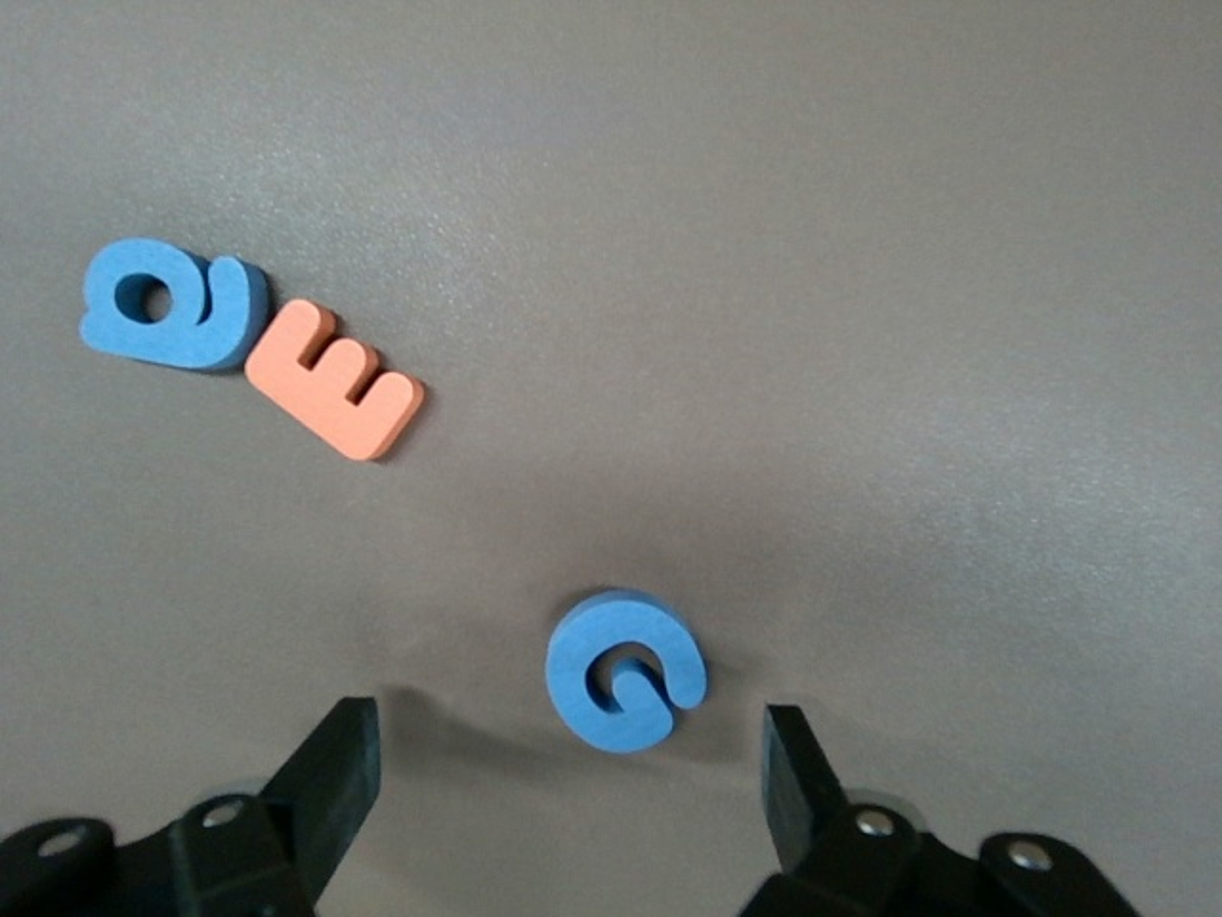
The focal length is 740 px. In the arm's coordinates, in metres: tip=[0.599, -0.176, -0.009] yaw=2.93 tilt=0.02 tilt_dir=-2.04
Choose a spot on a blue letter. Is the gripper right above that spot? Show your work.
Blue letter: pixel (627, 667)
Going straight down, the gripper lands at: (570, 746)
Gap right in the picture ~ 0.013 m
Gap up in the picture ~ 0.021 m
Picture right, in the arm's axes = (cos(yaw), sin(yaw)) = (cos(2.93), sin(2.93)) = (-0.978, 0.210)
Picture up, in the arm's axes = (-sin(yaw), cos(yaw)) = (-0.210, -0.978)
Move = gap right * picture right + gap up * picture up = 0.013 * (-0.978, 0.210) + 0.021 * (-0.210, -0.978) = (-0.017, -0.018) m
Goal = tip + move = (0.599, -0.176) + (-0.017, -0.018) = (0.582, -0.194) m
Distance to move = sqrt((-0.017)**2 + (-0.018)**2) = 0.025 m
Lined up (within 0.02 m)? 0.025 >= 0.02, so no
